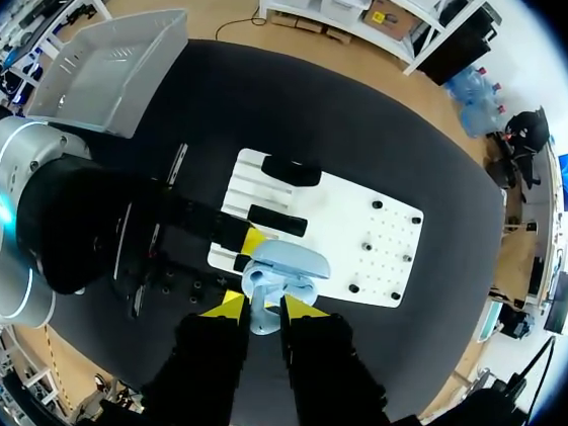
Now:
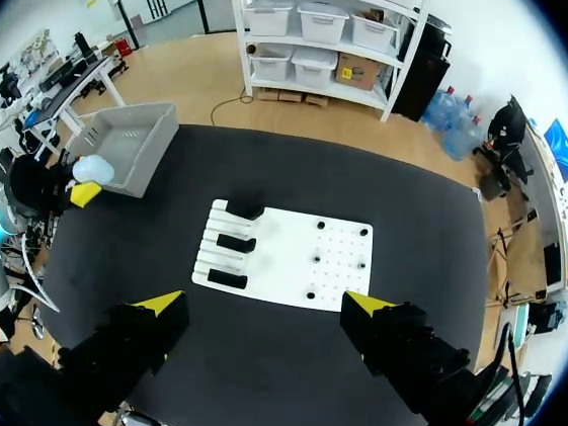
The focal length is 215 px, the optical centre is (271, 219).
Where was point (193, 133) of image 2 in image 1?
[210, 50]
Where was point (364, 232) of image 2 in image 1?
[417, 220]
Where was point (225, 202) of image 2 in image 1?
[261, 156]
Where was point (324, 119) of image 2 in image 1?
[345, 56]
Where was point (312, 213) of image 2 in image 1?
[368, 186]
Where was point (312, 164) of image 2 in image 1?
[370, 121]
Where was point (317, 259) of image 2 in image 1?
[367, 246]
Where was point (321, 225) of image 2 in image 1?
[378, 204]
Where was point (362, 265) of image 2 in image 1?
[407, 257]
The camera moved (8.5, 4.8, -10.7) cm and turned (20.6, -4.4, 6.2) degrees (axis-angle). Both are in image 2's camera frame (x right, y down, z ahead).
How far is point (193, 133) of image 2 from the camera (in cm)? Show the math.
Match in image 1: (210, 50)
Lens distortion: too large to triangulate
Estimated depth ~ 46.7 cm
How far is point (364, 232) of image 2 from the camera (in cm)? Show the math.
Match in image 1: (417, 220)
Lens distortion: too large to triangulate
Estimated depth ~ 34.9 cm
